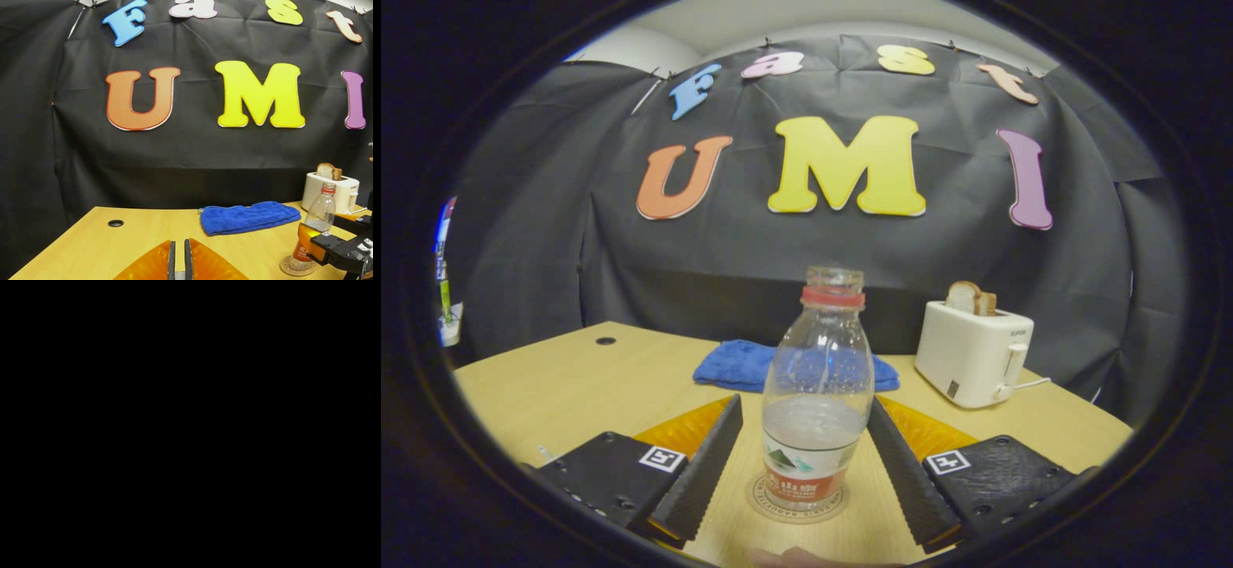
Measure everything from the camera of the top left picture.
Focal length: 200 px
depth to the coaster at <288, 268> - 29 centimetres
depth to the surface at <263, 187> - 67 centimetres
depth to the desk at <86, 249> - 37 centimetres
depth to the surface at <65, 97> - 73 centimetres
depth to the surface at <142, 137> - 72 centimetres
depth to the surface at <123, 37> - 80 centimetres
